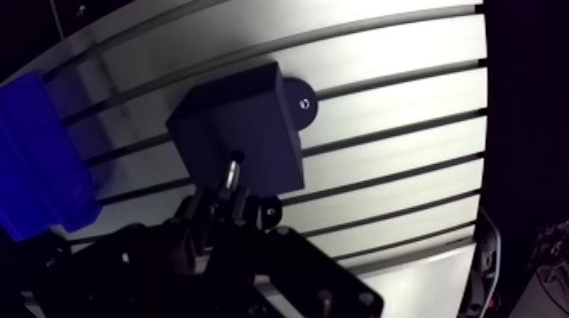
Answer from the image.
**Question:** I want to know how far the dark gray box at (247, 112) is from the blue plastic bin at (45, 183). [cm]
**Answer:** approximately 19.8 cm

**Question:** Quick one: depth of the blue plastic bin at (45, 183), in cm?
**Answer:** approximately 23.2 cm

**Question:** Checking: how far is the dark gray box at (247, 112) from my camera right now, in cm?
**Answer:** approximately 19.5 cm

